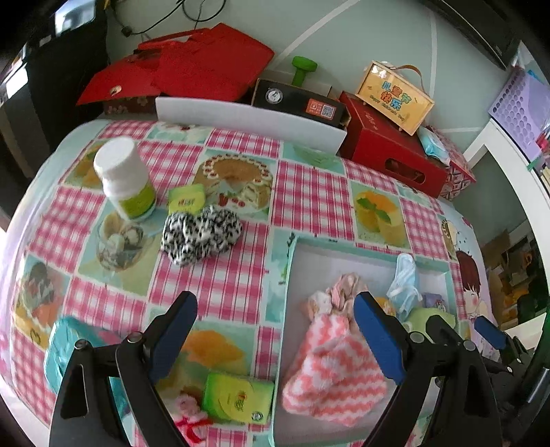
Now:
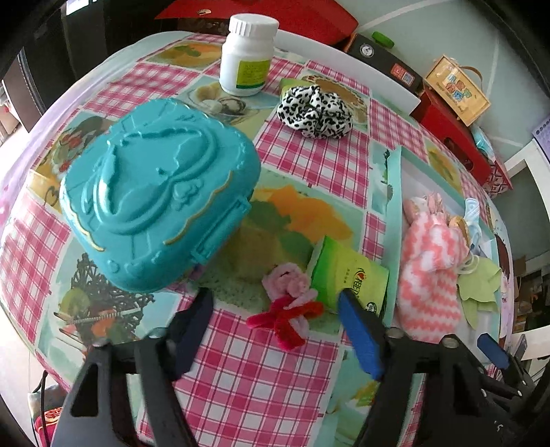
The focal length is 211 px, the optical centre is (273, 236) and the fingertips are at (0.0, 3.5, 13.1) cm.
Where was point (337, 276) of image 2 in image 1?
[221, 402]
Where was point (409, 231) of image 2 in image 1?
[305, 336]
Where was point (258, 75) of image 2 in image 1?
[143, 204]
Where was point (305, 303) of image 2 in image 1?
[198, 421]
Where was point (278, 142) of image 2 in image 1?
[171, 276]
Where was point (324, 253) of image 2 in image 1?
[209, 386]
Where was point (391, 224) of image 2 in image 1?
[286, 330]
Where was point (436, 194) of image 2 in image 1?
[346, 279]
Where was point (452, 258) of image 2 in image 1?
[330, 380]
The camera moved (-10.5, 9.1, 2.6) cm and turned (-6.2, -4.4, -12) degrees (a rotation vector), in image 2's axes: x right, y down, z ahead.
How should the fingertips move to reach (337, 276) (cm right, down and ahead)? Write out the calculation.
Match in image 1: (221, 402)
Lens distortion: too large to triangulate
Depth by eye ≈ 13.4 cm
Right of the camera ≈ 4.2 cm
Down from the camera ≈ 2.7 cm
From the fingertips = (right, down, depth) - fingertips = (4.2, 2.7, 13.4) - (0.0, 3.5, 13.1) = (4.2, -0.8, 0.3) cm
If I closed now, would that point be between the fingertips? maybe
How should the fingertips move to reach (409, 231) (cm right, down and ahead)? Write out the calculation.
Match in image 1: (305, 336)
Lens distortion: too large to triangulate
Depth by eye ≈ 17.5 cm
Right of the camera ≈ 13.2 cm
Down from the camera ≈ -0.5 cm
From the fingertips = (right, down, depth) - fingertips = (13.2, -0.5, 17.5) - (0.0, 3.5, 13.1) = (13.2, -4.0, 4.4) cm
If I closed now, would that point be between the fingertips? no
